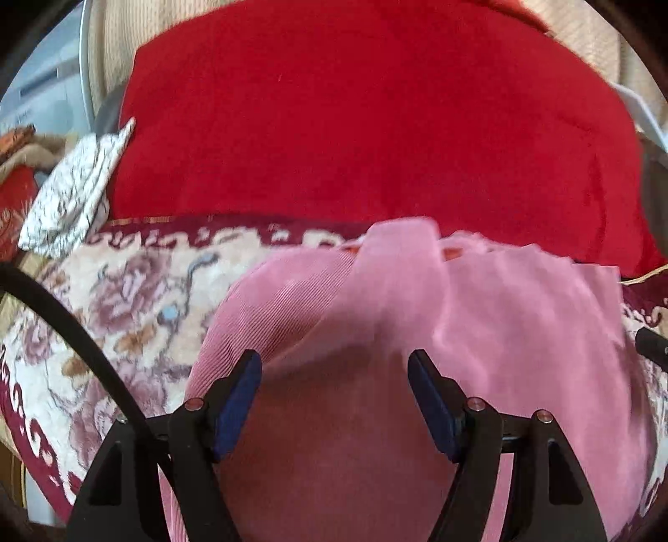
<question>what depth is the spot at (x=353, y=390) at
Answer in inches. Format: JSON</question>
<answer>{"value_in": 4.5}</answer>
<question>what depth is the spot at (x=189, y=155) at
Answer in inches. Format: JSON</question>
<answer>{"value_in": 13.7}</answer>
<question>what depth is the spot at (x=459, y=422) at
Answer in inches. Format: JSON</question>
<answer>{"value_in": 2.5}</answer>
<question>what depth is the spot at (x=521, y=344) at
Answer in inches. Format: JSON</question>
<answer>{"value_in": 4.9}</answer>
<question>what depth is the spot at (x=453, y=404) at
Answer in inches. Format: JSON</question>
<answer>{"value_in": 2.8}</answer>
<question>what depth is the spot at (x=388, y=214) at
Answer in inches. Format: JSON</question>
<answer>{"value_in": 13.1}</answer>
